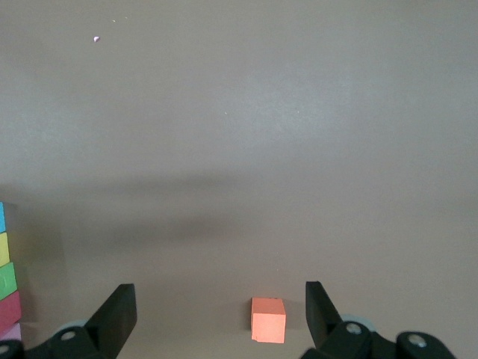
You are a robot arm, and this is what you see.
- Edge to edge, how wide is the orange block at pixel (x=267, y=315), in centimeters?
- roughly 6.5 centimeters
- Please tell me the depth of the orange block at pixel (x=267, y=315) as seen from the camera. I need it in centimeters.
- roughly 54.2 centimeters
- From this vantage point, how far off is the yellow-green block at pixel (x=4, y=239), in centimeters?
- roughly 56.2 centimeters
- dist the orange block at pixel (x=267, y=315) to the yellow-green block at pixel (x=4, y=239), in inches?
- roughly 21.0 inches
